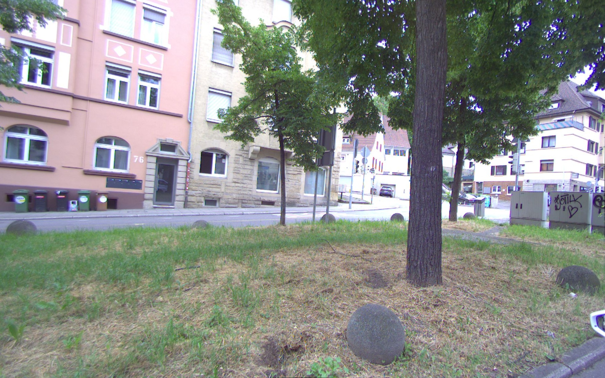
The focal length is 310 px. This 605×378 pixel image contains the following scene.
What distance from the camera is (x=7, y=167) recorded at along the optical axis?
43.4 feet

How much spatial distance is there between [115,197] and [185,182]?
10.8 ft

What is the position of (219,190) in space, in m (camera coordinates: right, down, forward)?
(-4.88, -0.06, 17.69)

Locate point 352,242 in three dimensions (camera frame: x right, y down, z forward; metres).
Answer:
(0.95, 0.98, 6.22)

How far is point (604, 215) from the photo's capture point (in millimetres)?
8527

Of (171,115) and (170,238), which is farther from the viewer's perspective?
(171,115)

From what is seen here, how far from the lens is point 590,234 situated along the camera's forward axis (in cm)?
868

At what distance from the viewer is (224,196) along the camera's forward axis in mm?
17791

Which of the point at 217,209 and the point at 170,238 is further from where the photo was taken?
the point at 217,209

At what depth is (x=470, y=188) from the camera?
53.0 metres

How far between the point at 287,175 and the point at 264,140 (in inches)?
114

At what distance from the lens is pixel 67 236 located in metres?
6.21

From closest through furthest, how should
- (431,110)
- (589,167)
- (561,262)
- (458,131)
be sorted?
(431,110)
(561,262)
(458,131)
(589,167)

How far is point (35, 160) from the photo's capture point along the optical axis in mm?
13838

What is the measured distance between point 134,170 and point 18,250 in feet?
38.5

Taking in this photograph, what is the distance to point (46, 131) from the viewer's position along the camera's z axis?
1384cm

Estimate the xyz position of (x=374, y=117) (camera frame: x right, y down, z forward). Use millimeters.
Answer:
(1312, -1347, 5854)

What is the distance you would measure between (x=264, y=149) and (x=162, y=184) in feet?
19.7

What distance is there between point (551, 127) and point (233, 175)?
142 feet

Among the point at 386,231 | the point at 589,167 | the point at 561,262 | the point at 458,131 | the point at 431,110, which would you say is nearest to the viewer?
the point at 431,110

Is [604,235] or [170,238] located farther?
[604,235]

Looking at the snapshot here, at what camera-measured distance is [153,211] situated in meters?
14.0

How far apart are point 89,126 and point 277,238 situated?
13256mm
